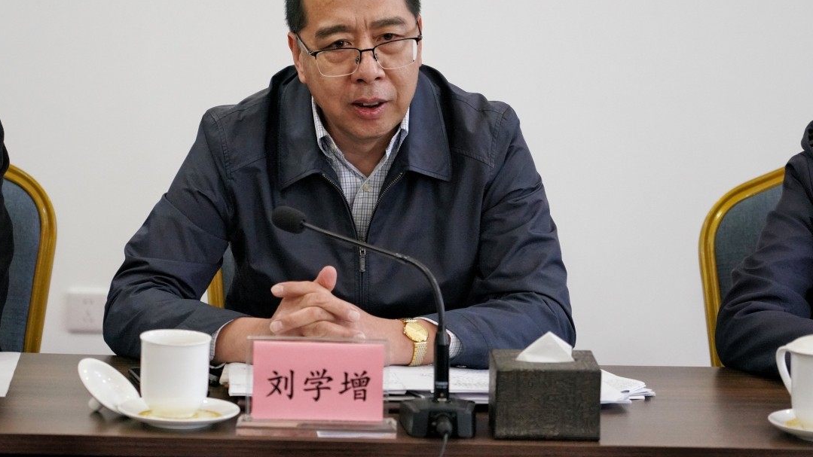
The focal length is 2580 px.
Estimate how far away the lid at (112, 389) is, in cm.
302.7
